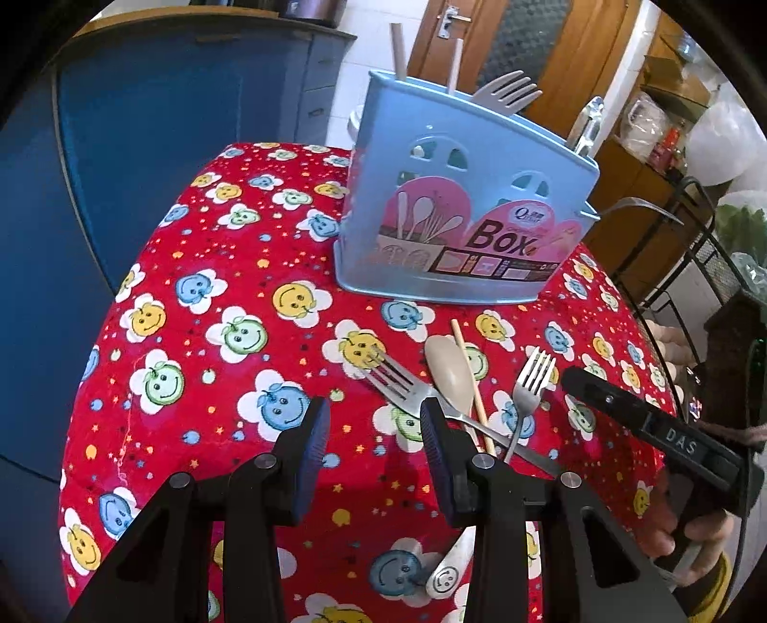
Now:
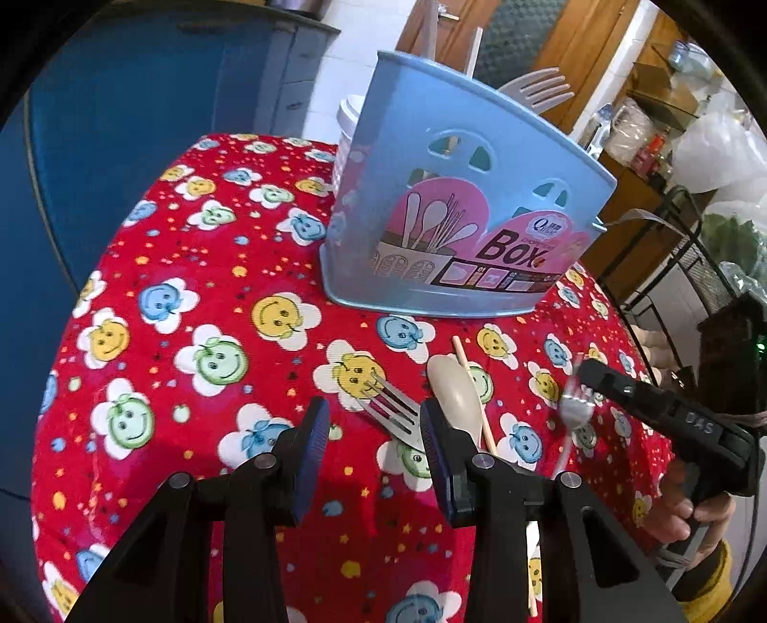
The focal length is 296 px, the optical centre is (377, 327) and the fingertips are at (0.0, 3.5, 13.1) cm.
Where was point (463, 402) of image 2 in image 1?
[456, 378]
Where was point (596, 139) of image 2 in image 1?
[586, 133]
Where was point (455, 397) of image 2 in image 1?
[449, 373]
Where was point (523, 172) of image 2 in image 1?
[499, 167]
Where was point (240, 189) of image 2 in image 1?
[264, 193]
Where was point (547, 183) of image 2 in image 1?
[524, 176]
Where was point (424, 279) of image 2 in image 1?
[422, 267]
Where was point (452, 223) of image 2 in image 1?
[439, 216]
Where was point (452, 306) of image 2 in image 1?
[451, 293]
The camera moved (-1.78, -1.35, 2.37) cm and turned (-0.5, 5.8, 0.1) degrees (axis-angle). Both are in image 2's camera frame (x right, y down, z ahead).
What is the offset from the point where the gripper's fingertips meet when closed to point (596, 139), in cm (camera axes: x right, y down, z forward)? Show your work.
Same point in image 1: (586, 133)
Lens distortion: too large to triangulate
Estimated depth ~ 15.0 cm
Right of the camera ~ 17.4 cm
Down from the camera ~ -14.9 cm
Offset = (right, down, depth) - fingertips = (17.4, -14.9, 15.0) - (0.0, 3.5, 13.1) = (17.4, -18.4, 1.9) cm
Is that point where the fingertips would close? no
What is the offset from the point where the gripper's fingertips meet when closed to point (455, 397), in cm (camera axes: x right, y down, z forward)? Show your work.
Same point in image 1: (449, 373)
Lens distortion: small
Corrected for the turn = (449, 373) rotated by (0.5, -5.8, -0.1) degrees = (418, 369)
Disparity in x = 418 - 455 = -37 px
Pixels from centre = 418 - 377 = 41 px
Depth = (focal length * move right - pixels from centre * move ahead) / disparity = (296 * (-1.78) - 41 * 2.37) / (-37) = (-526.88 - 97.17) / (-37) = -624.05 / (-37) = 16.9 cm
Right of the camera ~ 4.7 cm
Down from the camera ~ 4.2 cm
Offset = (right, down, depth) - fingertips = (4.7, 4.2, 16.9) - (0.0, 3.5, 13.1) = (4.7, 0.7, 3.8) cm
Is that point where the fingertips would close? no
